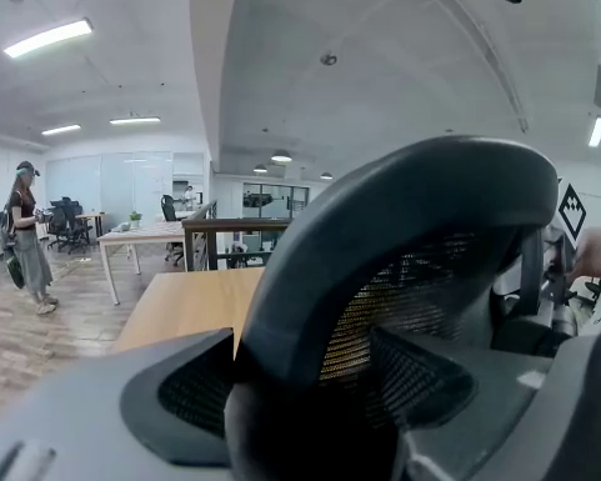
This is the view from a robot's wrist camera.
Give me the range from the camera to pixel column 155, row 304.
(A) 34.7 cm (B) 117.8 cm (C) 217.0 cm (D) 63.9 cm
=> D
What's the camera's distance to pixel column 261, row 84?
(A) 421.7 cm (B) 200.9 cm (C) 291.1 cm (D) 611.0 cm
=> C
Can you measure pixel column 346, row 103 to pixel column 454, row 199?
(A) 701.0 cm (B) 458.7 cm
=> B
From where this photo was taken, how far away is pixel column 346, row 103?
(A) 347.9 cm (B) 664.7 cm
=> A
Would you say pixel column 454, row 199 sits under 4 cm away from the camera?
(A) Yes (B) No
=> B
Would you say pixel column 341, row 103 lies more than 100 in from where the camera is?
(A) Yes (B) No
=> A
